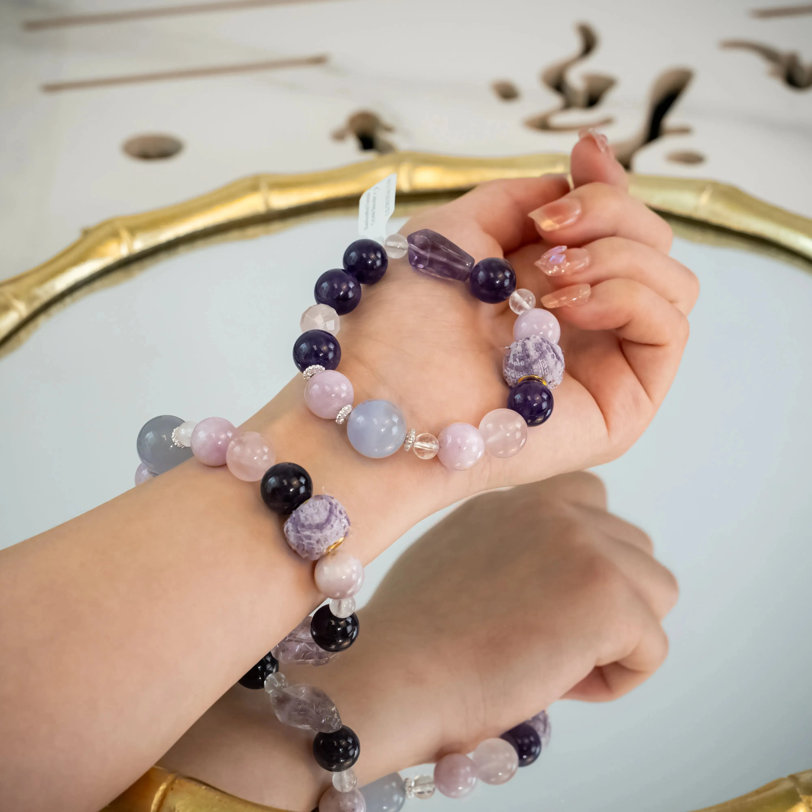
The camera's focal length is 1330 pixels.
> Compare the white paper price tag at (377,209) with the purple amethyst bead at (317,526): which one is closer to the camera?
The purple amethyst bead, I think.
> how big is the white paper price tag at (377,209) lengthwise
About 1.8cm, I think.
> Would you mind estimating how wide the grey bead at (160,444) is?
Approximately 1.4cm.
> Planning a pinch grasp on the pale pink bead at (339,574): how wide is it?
Around 1.1cm across.
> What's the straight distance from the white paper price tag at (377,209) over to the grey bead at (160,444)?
Somewhere around 8.5cm.
